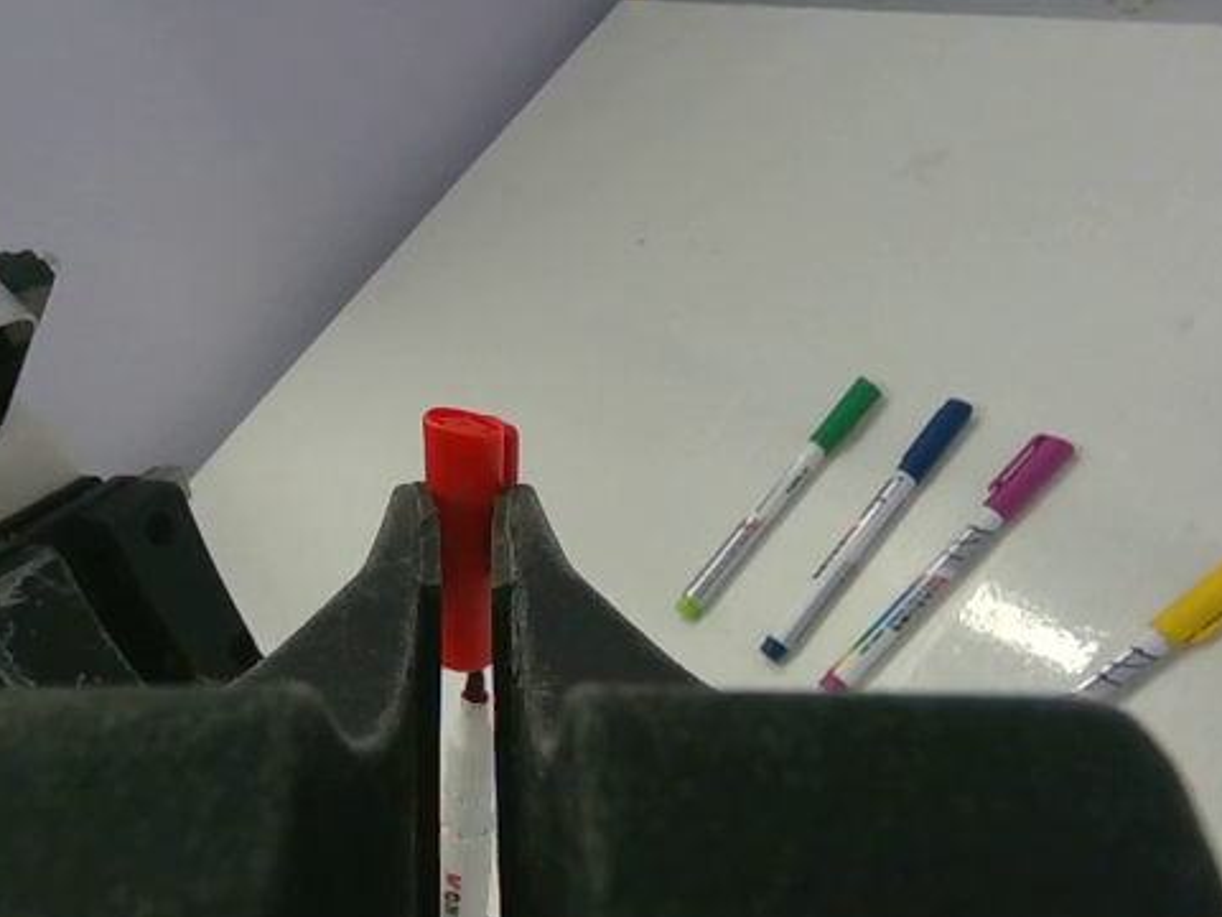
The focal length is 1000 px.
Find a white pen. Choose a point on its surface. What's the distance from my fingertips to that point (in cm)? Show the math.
Where the fingertips would meet: at (469, 504), depth ≈ 15.0 cm
White pen: at (854, 548), depth ≈ 42.6 cm
Ahead = object depth − fingertip depth = 42.6 − 15.0 = 27.6 cm
Right of the fingertips ≈ 16.2 cm
Down from the fingertips ≈ 4.9 cm
Straight-line distance = √(ahead² + right² + down²) = √(27.6² + 16.2² + 4.9²) = 32.4 cm
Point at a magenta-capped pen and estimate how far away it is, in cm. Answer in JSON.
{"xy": [1047, 454], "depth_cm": 40.0}
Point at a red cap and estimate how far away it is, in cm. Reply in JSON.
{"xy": [469, 447], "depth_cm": 13.8}
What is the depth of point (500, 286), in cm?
70.0
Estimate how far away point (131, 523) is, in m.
0.21
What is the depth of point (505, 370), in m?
0.64
